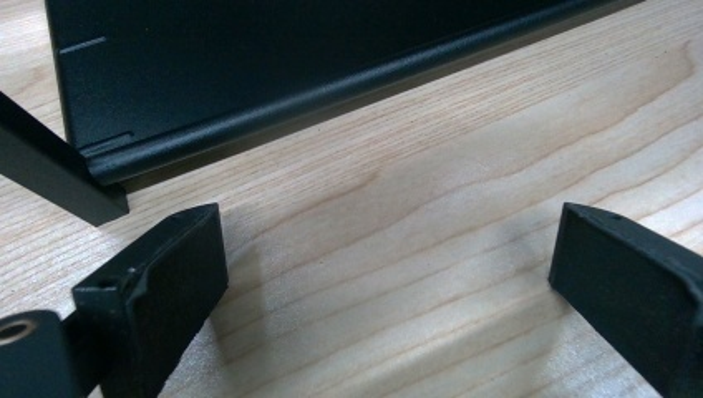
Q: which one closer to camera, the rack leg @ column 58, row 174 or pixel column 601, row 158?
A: rack leg @ column 58, row 174
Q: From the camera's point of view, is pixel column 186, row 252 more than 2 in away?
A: yes
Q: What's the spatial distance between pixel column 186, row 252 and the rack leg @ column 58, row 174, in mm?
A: 64
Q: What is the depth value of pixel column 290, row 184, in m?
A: 0.142
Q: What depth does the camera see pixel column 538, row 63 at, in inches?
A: 6.7
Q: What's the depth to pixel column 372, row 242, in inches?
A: 5.1
